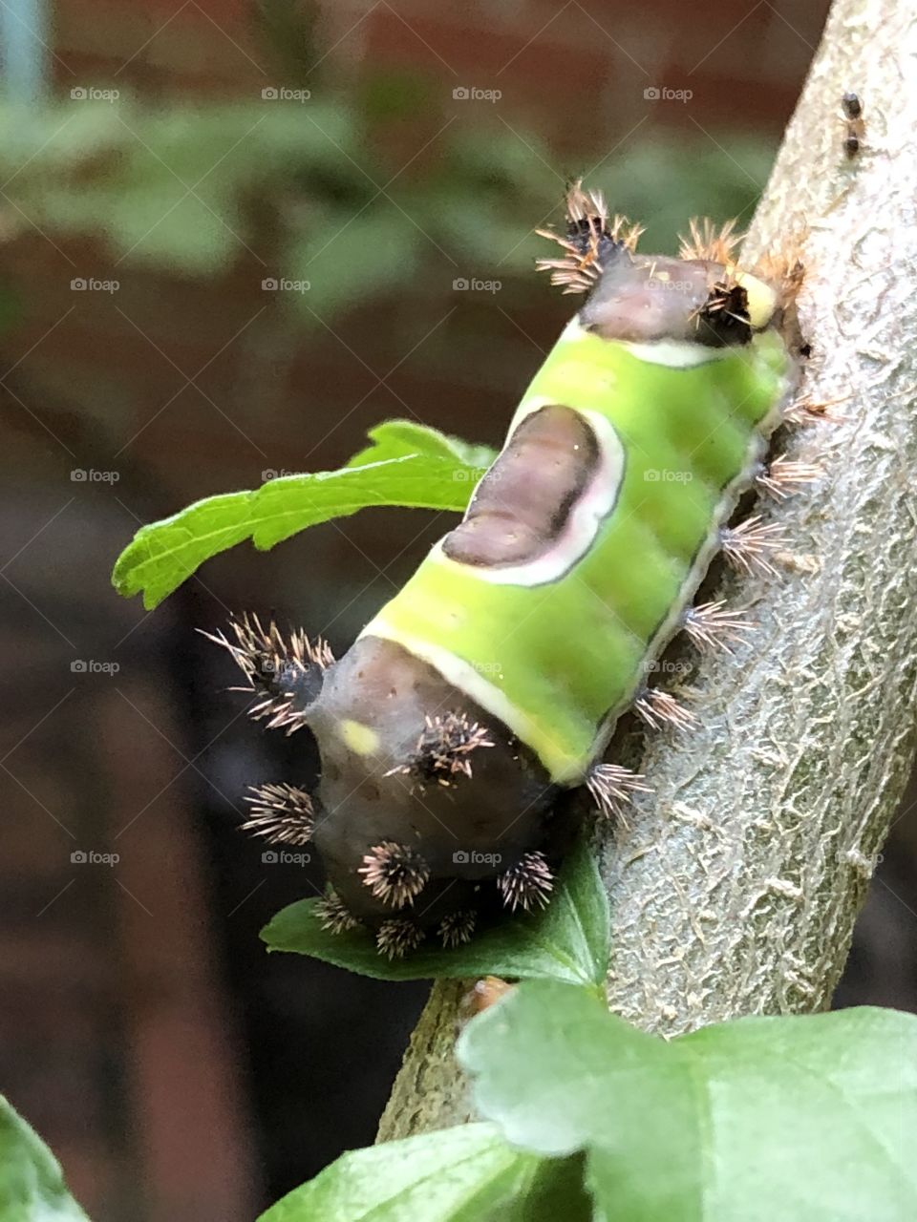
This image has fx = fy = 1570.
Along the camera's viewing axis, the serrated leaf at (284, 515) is 4.5 cm out.
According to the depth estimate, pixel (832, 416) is 4.5 cm from the camera.
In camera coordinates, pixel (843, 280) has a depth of 4.5 cm.
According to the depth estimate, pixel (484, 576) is 4.2 cm from the camera.
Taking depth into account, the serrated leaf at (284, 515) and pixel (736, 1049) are 2.0 cm apart.
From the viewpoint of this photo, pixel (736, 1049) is 3.5 cm away.
